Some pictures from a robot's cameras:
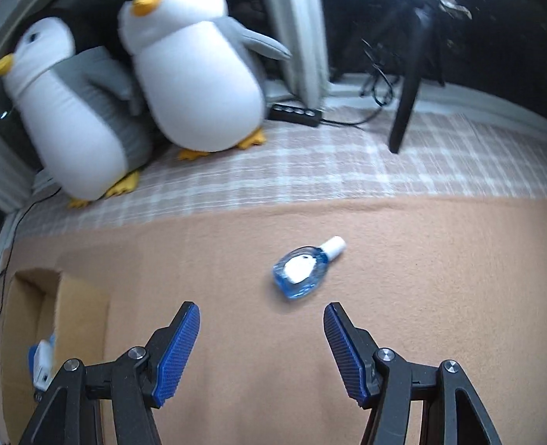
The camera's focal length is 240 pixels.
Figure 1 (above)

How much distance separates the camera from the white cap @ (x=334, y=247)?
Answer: Around 0.171 metres.
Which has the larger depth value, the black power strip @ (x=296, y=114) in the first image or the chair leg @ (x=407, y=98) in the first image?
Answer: The black power strip.
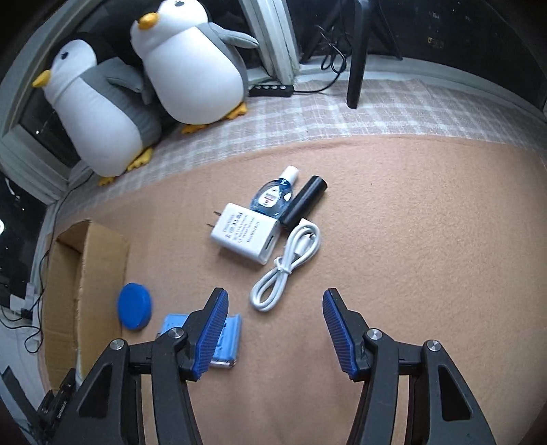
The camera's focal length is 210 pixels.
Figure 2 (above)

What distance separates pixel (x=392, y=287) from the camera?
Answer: Around 0.139 metres.
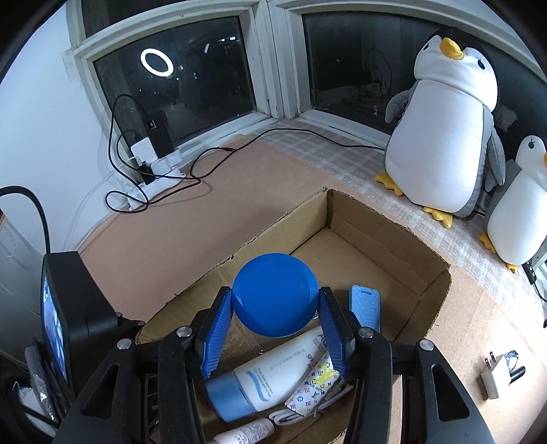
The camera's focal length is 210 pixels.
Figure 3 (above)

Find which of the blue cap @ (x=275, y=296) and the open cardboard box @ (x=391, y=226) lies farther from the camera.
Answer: The open cardboard box.
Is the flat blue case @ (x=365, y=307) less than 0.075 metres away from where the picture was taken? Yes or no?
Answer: No.
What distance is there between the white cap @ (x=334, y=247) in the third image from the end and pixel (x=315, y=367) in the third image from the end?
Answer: Around 0.086 metres.
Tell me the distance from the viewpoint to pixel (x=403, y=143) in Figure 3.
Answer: Around 0.247 metres.
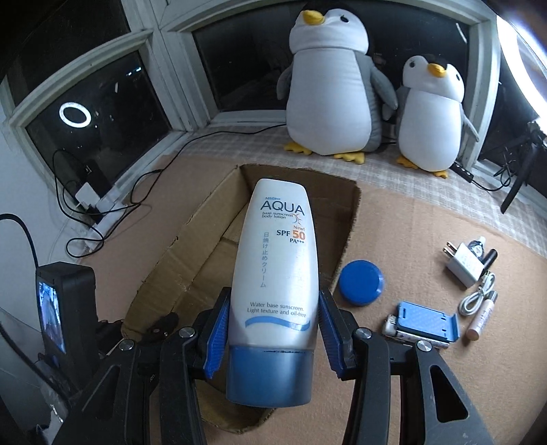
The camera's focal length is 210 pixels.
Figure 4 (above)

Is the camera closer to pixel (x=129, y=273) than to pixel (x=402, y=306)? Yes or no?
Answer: No.
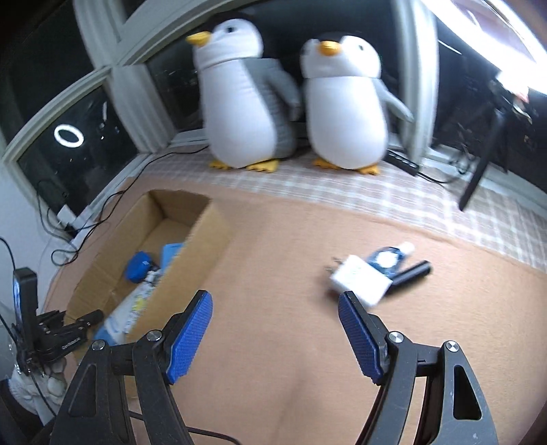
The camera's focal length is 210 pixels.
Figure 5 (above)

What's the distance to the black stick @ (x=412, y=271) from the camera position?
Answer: Around 0.173 metres.
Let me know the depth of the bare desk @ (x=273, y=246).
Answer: Around 0.250 metres.
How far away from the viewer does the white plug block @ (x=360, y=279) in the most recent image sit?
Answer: Around 0.176 metres.
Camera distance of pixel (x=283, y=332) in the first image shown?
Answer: Around 0.155 metres.
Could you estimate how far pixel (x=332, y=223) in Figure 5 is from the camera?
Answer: Around 0.250 metres.
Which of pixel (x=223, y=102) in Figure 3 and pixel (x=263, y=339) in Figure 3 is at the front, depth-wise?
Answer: Pixel (x=263, y=339) in Figure 3.
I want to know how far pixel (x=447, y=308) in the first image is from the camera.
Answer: Around 0.139 metres.
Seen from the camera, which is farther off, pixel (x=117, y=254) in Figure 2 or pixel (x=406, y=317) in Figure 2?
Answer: Pixel (x=117, y=254) in Figure 2.
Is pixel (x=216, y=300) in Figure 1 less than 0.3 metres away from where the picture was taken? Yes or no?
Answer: Yes.
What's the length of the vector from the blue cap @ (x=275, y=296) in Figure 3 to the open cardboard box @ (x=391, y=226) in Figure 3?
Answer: Around 0.147 metres.
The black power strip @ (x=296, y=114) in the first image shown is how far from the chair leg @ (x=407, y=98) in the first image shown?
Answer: Around 0.131 metres.
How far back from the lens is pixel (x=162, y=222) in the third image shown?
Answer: Around 0.330 metres.
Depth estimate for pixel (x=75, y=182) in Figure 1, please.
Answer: Around 0.228 metres.
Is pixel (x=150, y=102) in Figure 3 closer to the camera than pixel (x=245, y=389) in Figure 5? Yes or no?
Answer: No.
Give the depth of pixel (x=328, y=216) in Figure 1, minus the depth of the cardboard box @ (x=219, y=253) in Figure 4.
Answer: -0.073 metres.
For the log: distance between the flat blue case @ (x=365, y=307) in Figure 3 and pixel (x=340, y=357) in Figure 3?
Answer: Around 0.133 metres.
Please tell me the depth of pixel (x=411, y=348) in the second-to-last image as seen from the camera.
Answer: Around 0.067 metres.
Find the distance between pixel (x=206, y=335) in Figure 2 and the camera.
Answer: Around 0.079 metres.
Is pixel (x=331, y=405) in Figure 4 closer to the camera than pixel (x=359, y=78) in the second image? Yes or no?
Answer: Yes.
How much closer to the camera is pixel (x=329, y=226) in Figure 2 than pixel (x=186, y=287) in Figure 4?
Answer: 0.073 metres.
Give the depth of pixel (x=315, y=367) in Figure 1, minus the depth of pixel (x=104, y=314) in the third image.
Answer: 0.072 metres.
